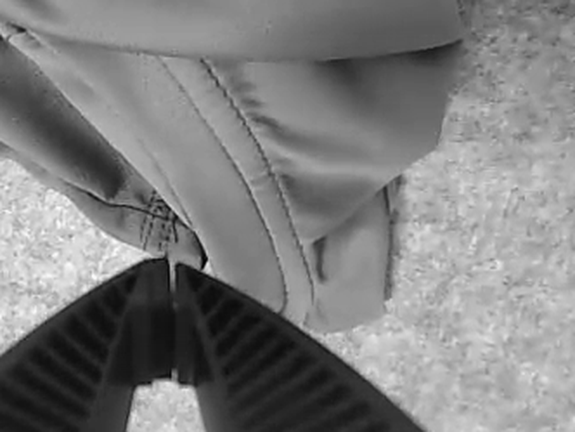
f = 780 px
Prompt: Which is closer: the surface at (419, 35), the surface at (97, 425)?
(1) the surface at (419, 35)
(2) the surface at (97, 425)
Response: (2)

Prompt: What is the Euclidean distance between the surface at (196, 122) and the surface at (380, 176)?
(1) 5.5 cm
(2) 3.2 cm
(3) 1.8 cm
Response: (1)

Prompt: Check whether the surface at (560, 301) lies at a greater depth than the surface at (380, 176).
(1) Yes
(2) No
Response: (1)

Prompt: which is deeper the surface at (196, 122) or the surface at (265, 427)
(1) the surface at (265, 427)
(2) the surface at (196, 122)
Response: (2)

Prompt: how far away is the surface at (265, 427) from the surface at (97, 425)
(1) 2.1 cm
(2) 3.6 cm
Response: (1)

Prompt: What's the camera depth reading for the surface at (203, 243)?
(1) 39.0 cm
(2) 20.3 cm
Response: (2)

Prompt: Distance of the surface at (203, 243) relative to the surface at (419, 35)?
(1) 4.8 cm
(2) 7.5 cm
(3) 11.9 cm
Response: (2)

